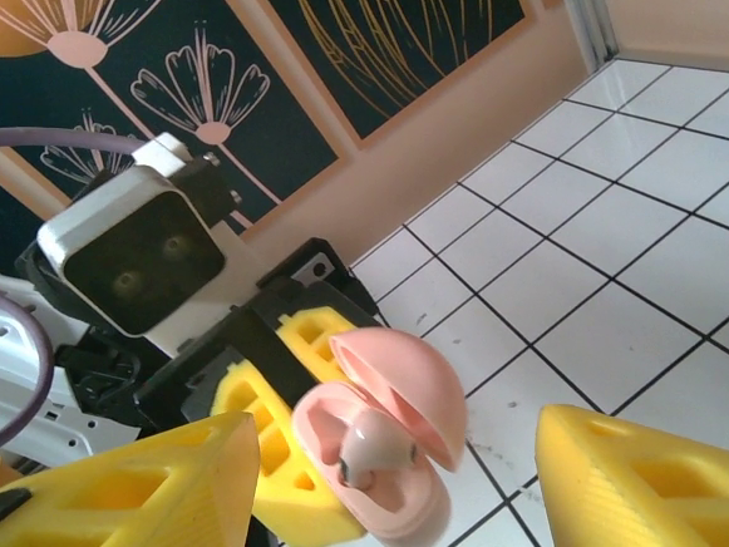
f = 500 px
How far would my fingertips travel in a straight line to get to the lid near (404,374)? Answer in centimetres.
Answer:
2.1 cm
